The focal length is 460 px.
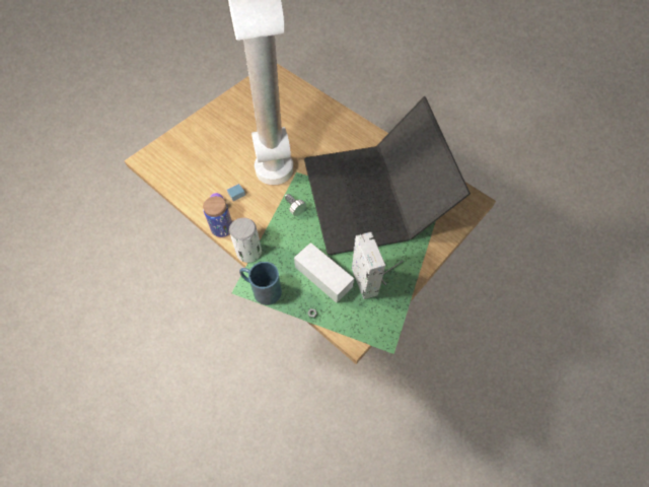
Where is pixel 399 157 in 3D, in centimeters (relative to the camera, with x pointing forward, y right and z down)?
(132.5, 21.4, -24.6)

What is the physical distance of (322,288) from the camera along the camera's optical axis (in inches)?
45.86

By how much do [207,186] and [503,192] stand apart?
1503 mm

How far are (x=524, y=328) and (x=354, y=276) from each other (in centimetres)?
104.1

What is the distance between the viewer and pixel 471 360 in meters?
1.816

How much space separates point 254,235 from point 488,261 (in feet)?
4.213

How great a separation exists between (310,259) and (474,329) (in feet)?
3.315

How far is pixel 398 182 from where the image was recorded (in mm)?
1314

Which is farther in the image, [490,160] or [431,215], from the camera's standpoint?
[490,160]

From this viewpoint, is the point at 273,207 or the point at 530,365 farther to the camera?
the point at 530,365

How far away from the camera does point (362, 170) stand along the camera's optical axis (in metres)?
1.363

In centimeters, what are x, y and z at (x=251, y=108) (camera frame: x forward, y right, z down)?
(151.0, -23.7, -44.2)

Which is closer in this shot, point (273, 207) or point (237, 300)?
point (273, 207)

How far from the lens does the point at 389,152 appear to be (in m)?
1.359

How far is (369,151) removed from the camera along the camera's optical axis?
55.21 inches

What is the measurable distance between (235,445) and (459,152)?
1713mm

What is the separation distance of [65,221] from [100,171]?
1.009 feet

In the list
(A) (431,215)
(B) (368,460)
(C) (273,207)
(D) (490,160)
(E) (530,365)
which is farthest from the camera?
(D) (490,160)

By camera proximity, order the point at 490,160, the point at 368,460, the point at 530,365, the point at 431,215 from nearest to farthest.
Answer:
the point at 431,215
the point at 368,460
the point at 530,365
the point at 490,160

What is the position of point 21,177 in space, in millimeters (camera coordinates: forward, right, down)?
(2262, -1481, -325)

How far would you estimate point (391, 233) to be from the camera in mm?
1253

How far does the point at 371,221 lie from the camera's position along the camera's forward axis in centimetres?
127.3

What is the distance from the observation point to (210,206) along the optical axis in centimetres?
117.1
